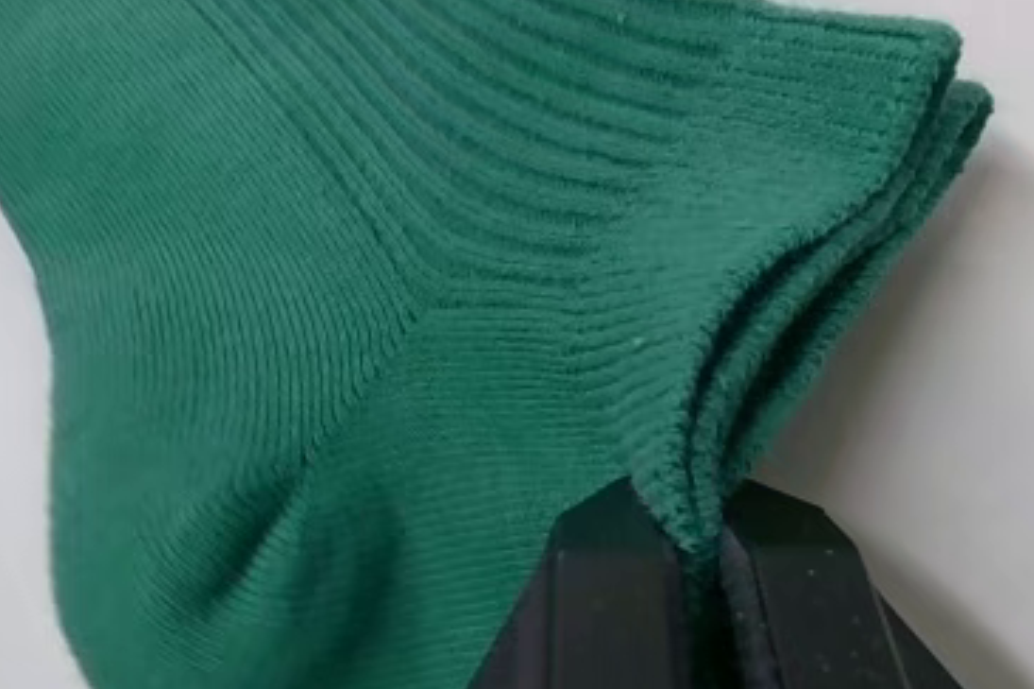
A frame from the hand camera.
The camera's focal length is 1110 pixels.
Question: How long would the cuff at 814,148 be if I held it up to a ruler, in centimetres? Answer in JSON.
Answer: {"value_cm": 4.2}

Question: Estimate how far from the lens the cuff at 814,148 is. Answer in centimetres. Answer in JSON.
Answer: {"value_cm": 9.4}

